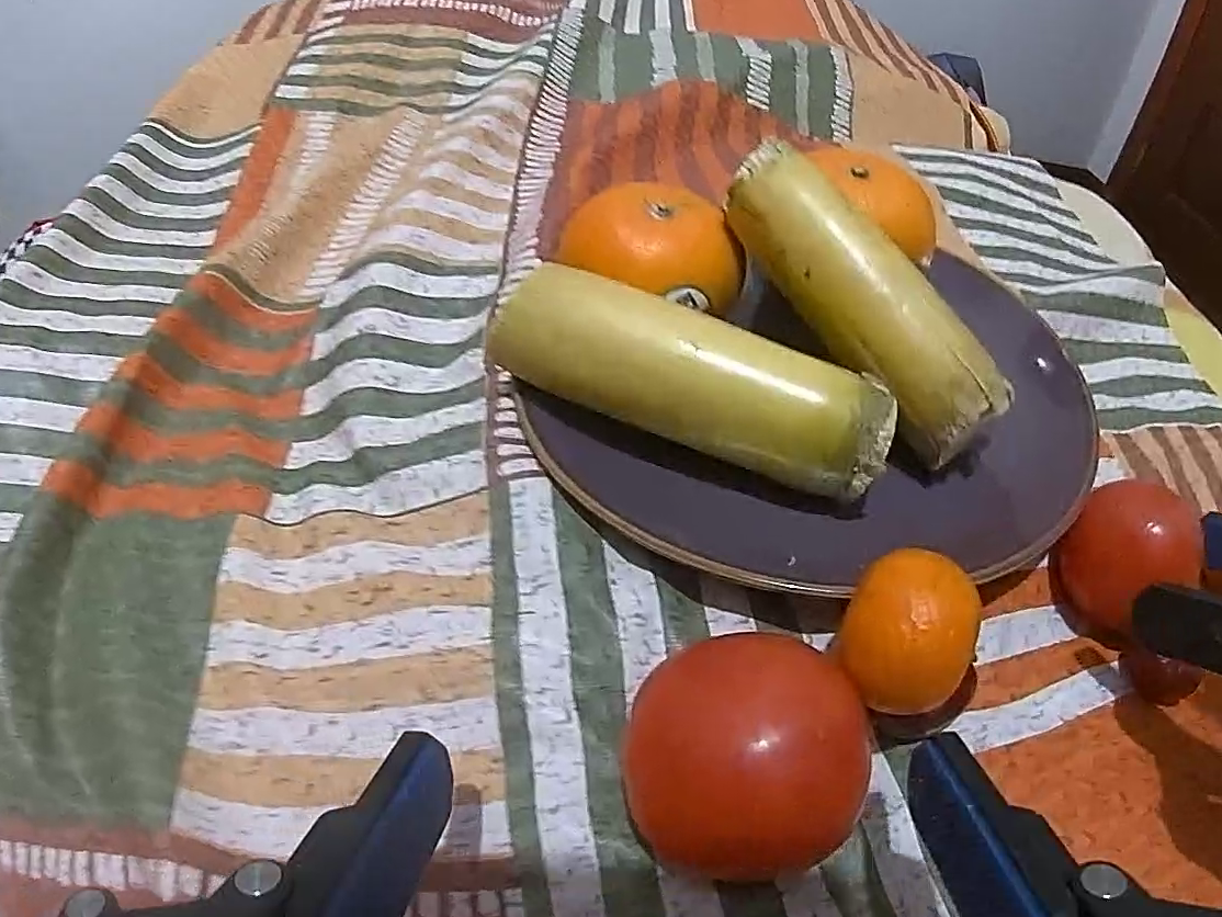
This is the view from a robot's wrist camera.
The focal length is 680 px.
> If a printed copy of the photo were rotated by 180 degrees twice, where would the dark purple plate located at <955, 511> be, right or left?
Options: left | right
right
> Would you be wrong to say the small mandarin located at <912, 630> is in neither the centre nor the right of the picture?
Options: yes | no
yes
> Would the dark purple plate located at <955, 511> appear on the left or right if this photo were shown unmirrored?
Options: right | left
right
